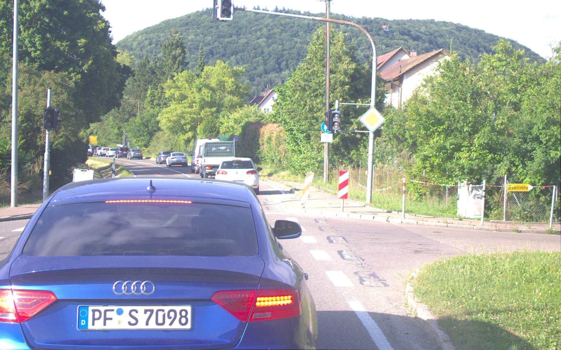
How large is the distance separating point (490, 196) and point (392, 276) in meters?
15.2

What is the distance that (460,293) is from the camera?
10.6 m

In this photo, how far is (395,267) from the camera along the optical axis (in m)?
14.4

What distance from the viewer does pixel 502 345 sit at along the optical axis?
8079 mm

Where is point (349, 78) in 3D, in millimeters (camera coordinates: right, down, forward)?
(3689, -4865, 52512)

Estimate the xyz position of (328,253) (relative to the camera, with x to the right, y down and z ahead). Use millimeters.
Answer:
(808, 1315, 16068)

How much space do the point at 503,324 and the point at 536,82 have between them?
21.3 m

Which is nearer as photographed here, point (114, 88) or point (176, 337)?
point (176, 337)

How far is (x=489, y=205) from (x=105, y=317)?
24184 millimetres

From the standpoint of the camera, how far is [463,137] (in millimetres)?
28474

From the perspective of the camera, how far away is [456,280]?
11800mm

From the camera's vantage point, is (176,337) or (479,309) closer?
(176,337)

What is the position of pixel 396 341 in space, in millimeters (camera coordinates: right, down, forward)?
(998, 1434, 8508)

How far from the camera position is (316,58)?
54.4 meters

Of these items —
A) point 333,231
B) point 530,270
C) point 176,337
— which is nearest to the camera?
point 176,337

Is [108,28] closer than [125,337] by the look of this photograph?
No

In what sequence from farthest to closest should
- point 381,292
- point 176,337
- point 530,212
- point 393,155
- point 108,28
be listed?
point 108,28 > point 393,155 > point 530,212 > point 381,292 > point 176,337

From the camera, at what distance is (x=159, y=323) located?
15.2 feet

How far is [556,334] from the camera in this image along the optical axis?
8432mm

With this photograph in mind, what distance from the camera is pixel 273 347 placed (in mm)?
4586

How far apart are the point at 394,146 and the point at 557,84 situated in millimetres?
17528

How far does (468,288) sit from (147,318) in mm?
6649

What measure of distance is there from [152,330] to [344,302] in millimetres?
6350
